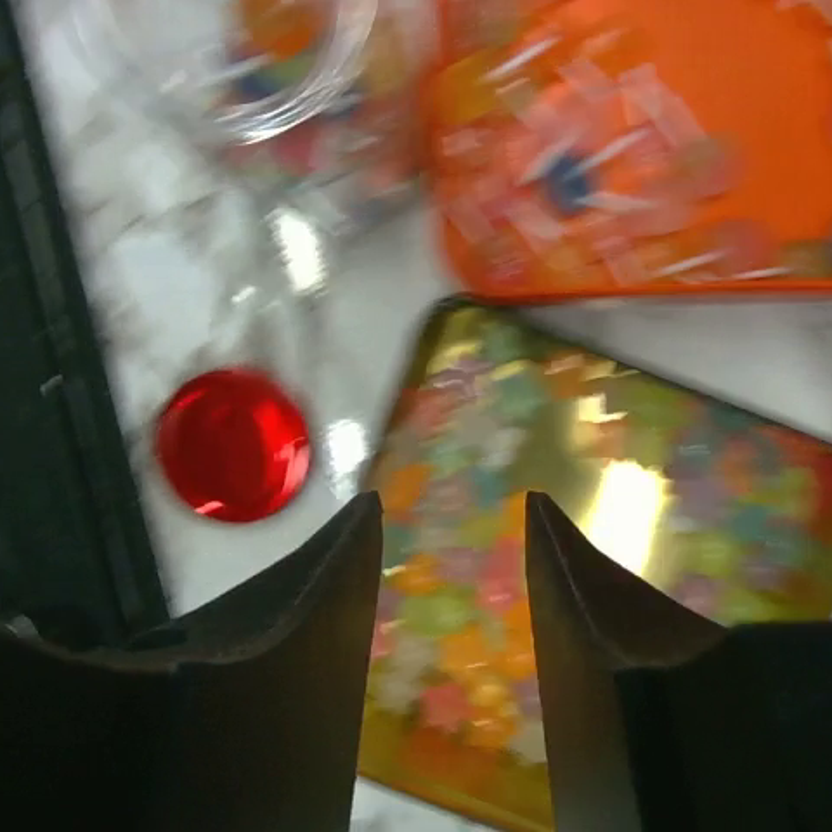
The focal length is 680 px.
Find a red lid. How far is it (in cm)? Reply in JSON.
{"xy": [229, 434], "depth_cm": 27.6}
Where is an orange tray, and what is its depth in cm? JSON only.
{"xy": [815, 198], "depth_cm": 25.4}
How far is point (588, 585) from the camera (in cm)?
9.3
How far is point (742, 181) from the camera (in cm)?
25.4
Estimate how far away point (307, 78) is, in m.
0.236
